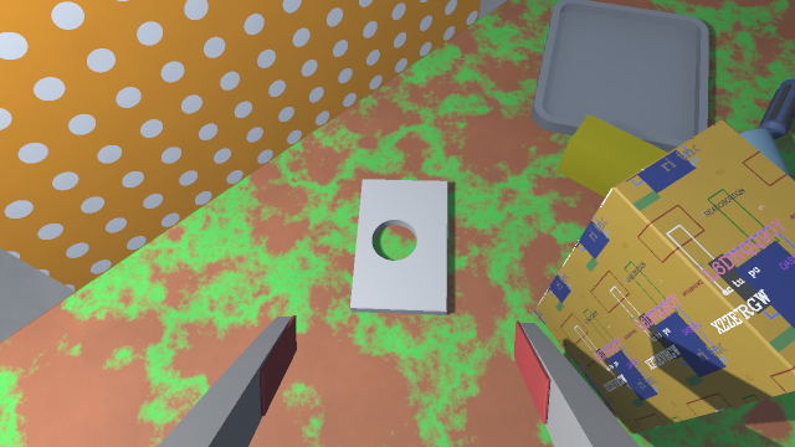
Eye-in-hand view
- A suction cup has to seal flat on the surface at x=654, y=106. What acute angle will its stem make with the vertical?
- 0°.
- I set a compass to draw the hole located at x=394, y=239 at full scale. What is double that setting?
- 2.9 cm.
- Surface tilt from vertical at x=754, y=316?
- 90°.
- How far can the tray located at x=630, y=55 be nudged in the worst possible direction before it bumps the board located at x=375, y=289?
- 8.5 cm.
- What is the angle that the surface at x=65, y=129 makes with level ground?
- 90°.
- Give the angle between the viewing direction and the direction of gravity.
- 27°.
